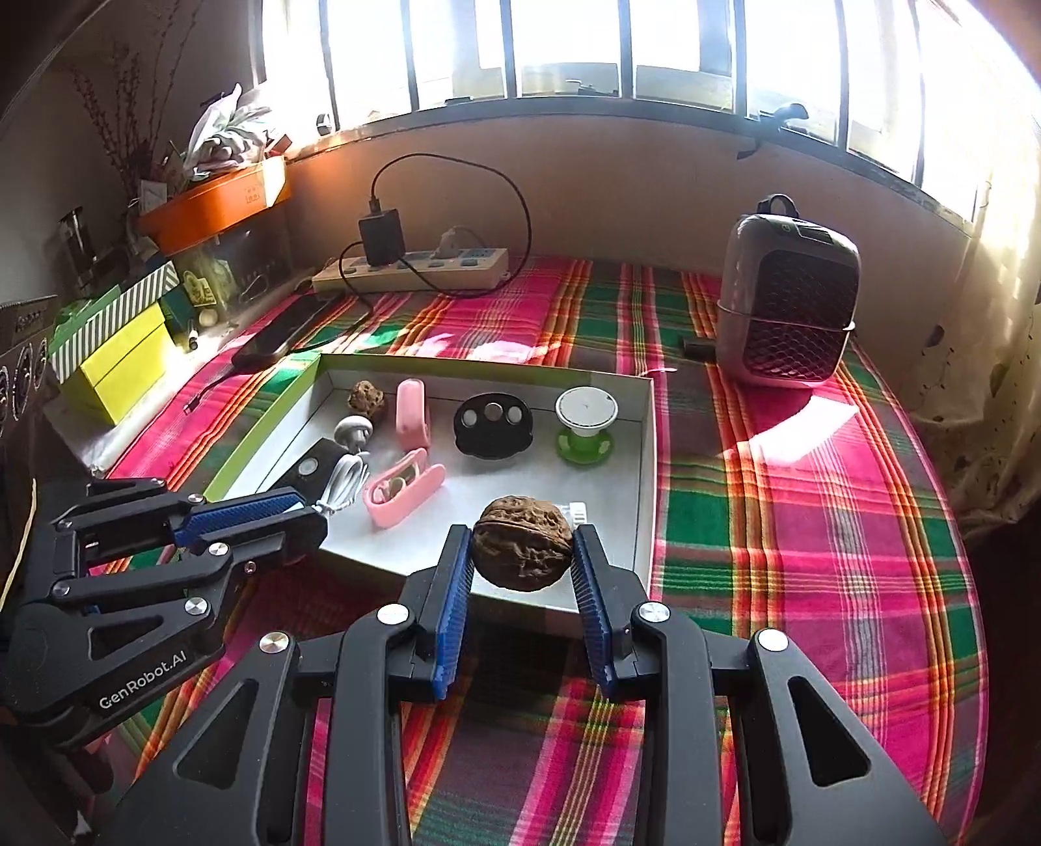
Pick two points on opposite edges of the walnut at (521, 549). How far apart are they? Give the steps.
Physical size ~ 2.8 cm
Edges: (516, 591), (528, 496)
Size in pixels = sqrt((528 - 516)**2 + (591 - 496)**2) = 96 px
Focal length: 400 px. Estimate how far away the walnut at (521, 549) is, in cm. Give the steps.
Depth = focal length * physical size / size in pixels = 400 * 2.8 / 96 = 11.7 cm
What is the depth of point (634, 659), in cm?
6.9
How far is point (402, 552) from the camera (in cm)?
19.5
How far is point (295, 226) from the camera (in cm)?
53.3
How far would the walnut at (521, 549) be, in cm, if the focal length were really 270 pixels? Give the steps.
Depth = focal length * physical size / size in pixels = 270 * 2.8 / 96 = 7.9 cm
